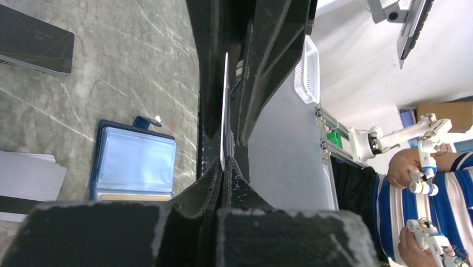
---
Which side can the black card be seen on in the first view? left
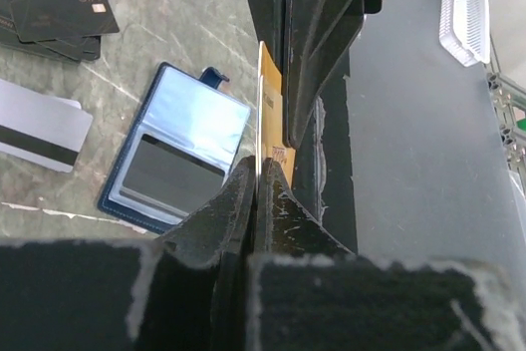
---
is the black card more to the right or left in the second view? left
